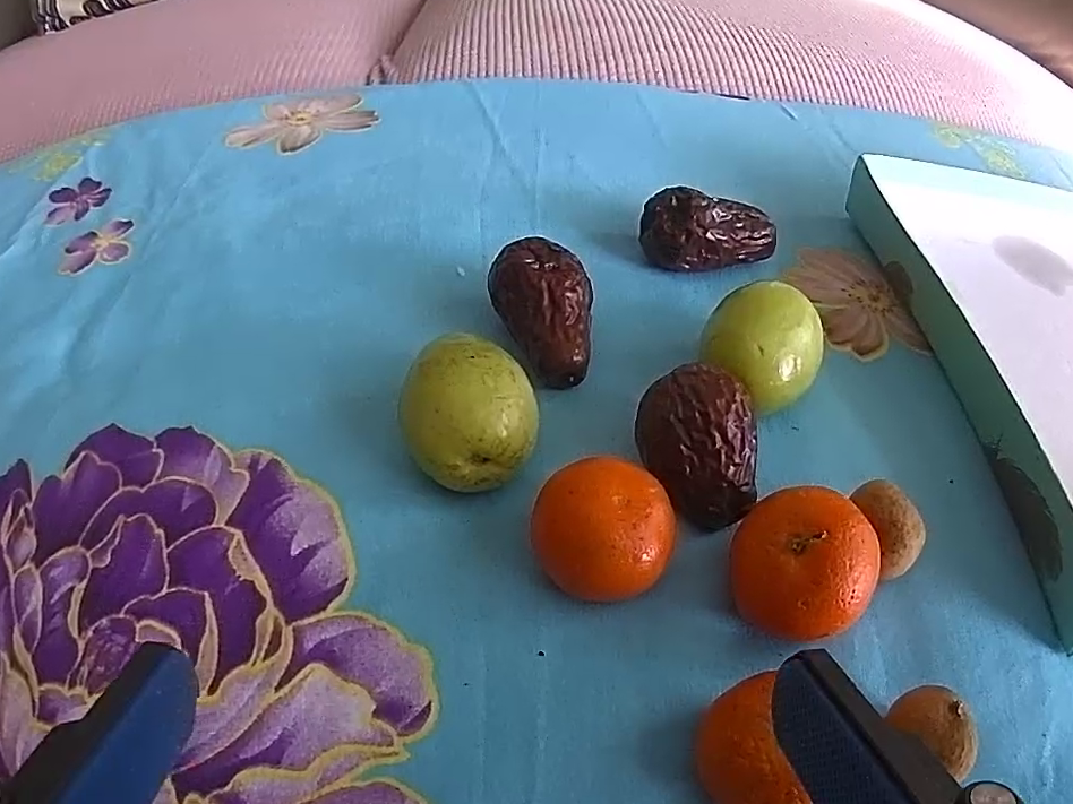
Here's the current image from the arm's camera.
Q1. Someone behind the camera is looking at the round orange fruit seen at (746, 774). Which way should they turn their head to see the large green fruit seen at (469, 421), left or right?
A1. left

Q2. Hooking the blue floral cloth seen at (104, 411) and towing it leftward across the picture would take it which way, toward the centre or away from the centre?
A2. away from the centre

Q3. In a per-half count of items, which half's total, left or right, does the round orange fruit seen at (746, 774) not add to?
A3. left

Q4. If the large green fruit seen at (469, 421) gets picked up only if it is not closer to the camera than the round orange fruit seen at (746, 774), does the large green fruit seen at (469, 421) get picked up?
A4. yes

